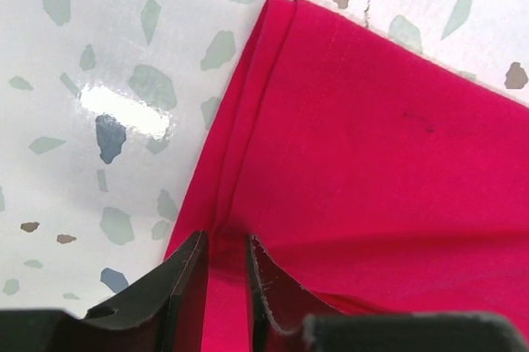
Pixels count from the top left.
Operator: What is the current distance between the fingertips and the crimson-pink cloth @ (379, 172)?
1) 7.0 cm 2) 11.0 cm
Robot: 1)
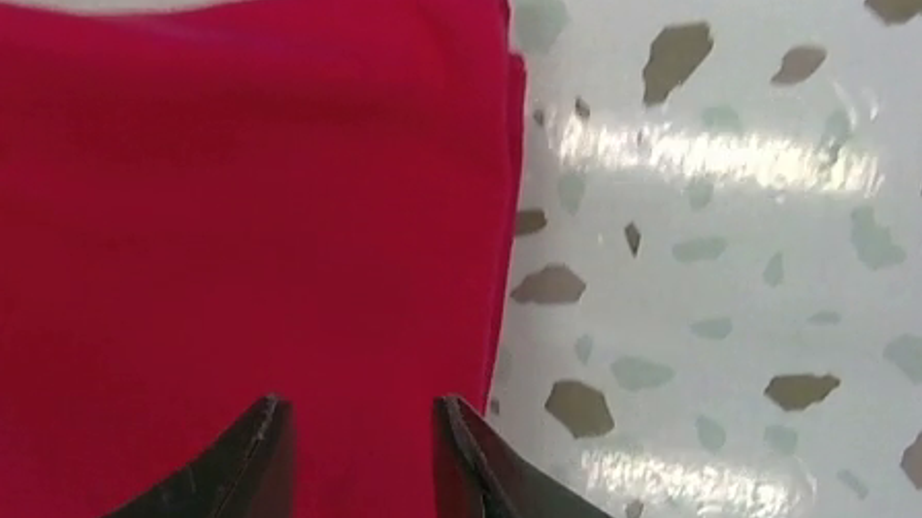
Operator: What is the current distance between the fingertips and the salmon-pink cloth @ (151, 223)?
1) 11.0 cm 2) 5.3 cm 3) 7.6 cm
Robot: 1)
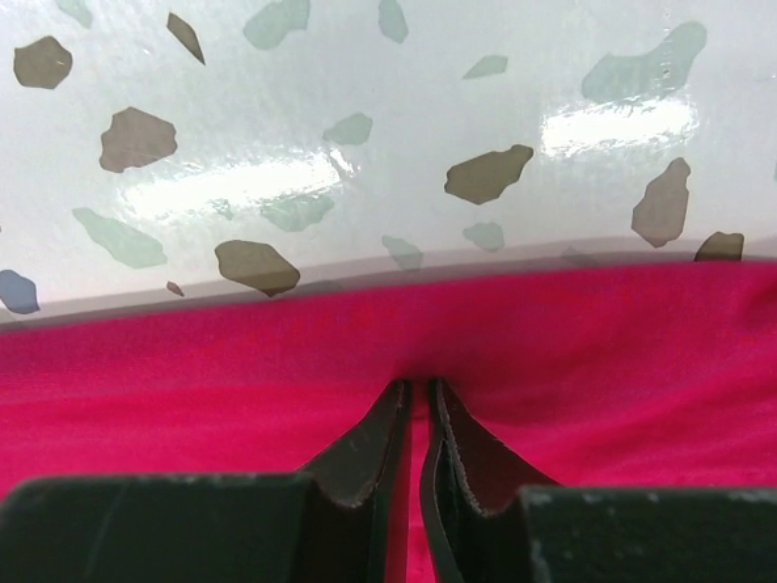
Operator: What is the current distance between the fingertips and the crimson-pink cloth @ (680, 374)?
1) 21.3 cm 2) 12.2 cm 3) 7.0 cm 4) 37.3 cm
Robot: 3)
